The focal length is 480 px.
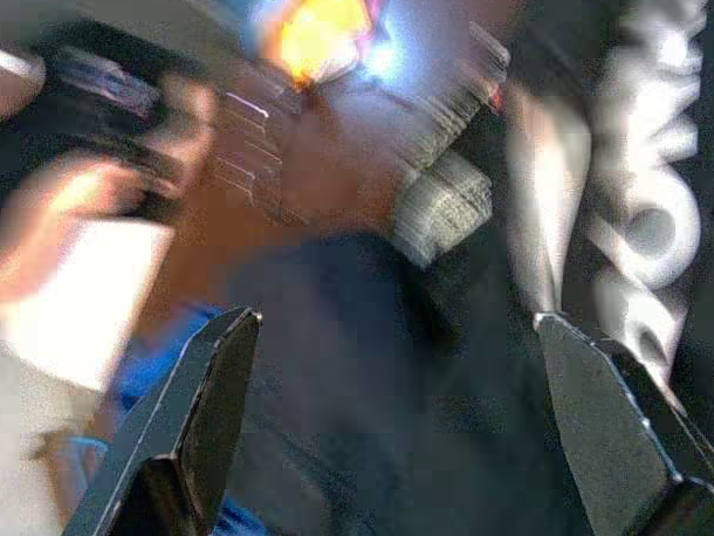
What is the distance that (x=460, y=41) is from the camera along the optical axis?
389mm

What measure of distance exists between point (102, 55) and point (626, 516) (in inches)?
41.50

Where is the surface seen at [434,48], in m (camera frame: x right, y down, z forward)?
(0.067, -0.189, 0.407)

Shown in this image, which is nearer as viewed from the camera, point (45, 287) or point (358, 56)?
point (358, 56)

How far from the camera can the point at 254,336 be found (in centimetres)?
10.8

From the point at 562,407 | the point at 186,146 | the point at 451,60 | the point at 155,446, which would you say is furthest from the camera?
the point at 186,146

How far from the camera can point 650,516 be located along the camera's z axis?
68 millimetres

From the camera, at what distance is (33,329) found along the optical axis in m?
0.898

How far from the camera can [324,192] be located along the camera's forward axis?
0.470m

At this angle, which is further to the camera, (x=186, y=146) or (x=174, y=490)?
(x=186, y=146)

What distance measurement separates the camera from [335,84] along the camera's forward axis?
1.612 feet

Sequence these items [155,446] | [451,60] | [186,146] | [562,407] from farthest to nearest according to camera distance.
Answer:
[186,146] > [451,60] > [562,407] > [155,446]

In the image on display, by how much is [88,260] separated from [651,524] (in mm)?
1036

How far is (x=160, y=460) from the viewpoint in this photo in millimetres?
65

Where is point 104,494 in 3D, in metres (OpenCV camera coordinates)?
(-0.032, 0.029, 0.061)

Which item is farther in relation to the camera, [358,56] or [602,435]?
[358,56]

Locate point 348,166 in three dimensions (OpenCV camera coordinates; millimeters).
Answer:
(-8, -96, 454)

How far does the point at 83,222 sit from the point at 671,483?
1004 millimetres

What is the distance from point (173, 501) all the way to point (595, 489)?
0.226ft

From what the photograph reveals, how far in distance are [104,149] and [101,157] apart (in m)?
0.017

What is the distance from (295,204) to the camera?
1.631 feet

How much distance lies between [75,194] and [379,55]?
2.184 feet

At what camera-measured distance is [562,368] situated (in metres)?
0.099
